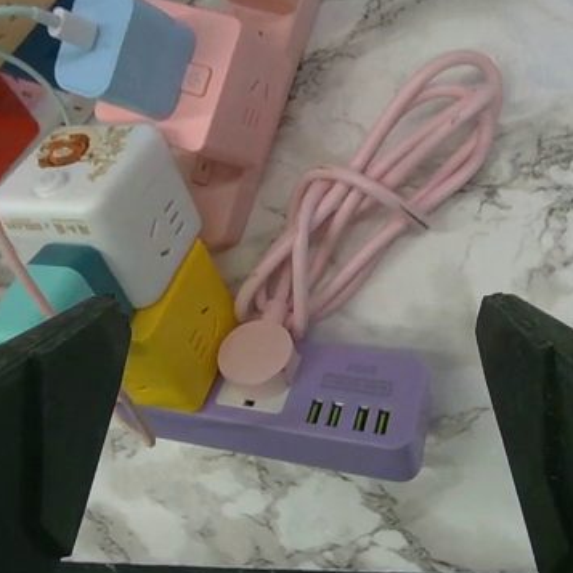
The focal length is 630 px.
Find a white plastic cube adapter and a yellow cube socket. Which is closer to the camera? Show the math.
White plastic cube adapter: pixel (103, 188), depth ≈ 23.1 cm
Yellow cube socket: pixel (182, 329), depth ≈ 27.4 cm
Compare the depths: 23.1 < 27.4
Closer to the camera: white plastic cube adapter
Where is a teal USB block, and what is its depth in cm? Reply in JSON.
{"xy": [71, 273], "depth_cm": 22.6}
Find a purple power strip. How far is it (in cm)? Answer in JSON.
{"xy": [352, 416], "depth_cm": 27.9}
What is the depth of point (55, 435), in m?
0.111
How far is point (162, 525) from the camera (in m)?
0.361
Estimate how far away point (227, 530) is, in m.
0.349
